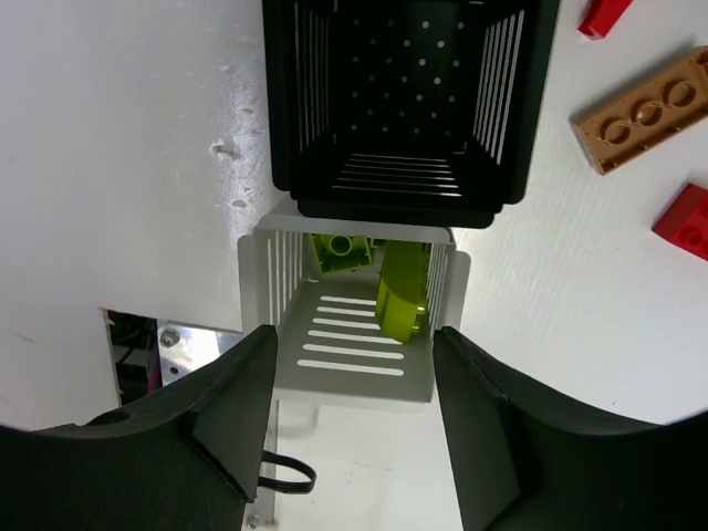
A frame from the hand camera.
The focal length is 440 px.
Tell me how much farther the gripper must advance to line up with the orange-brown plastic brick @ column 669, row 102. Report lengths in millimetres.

roughly 119 mm

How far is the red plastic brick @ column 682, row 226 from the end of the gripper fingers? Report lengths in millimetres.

roughly 197 mm

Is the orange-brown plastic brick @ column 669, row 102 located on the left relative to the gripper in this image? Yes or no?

no

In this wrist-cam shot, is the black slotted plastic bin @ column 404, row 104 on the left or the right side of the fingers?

right

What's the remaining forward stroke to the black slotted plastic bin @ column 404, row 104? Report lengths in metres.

roughly 0.138 m

